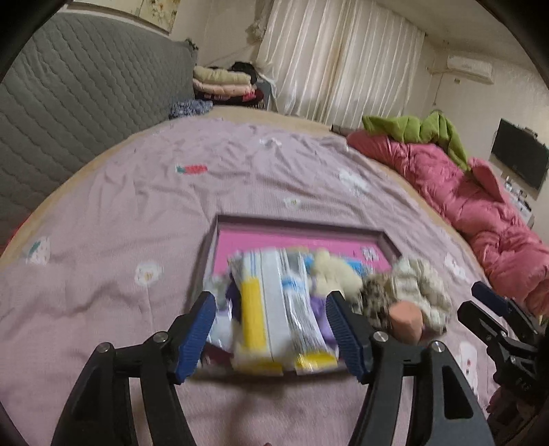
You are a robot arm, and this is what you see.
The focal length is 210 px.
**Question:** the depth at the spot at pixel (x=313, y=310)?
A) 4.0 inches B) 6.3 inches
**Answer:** B

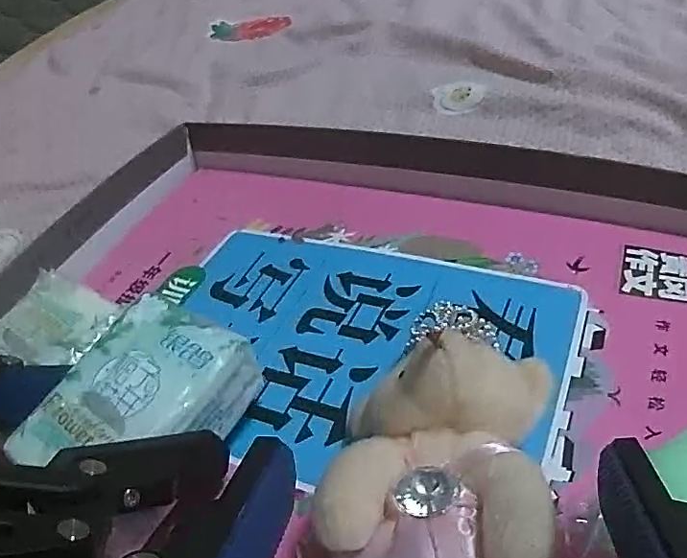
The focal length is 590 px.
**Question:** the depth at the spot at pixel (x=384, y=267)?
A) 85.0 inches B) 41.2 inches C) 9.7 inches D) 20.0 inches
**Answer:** C

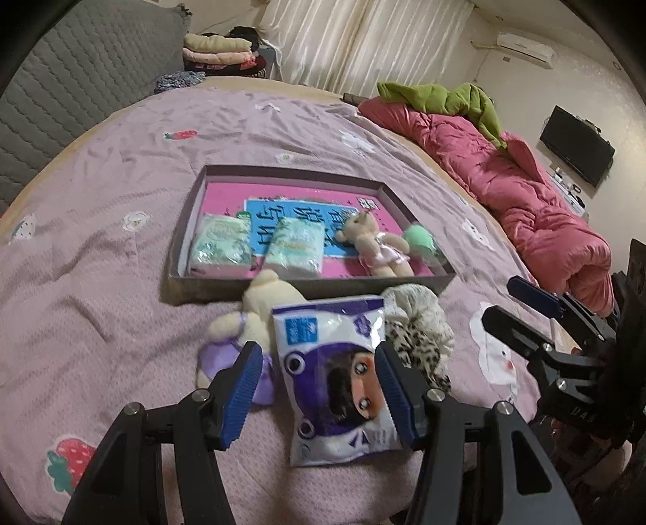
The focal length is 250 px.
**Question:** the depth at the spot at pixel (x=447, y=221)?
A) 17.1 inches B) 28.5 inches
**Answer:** A

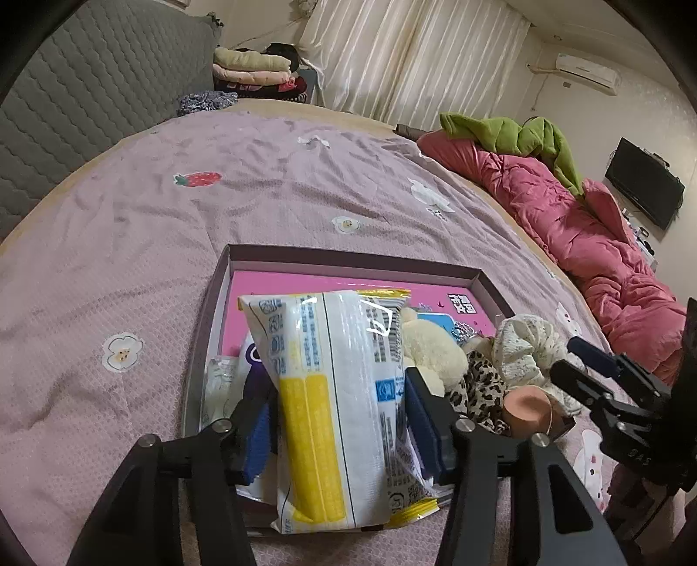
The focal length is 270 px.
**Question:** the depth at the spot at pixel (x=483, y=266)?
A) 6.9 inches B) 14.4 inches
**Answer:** B

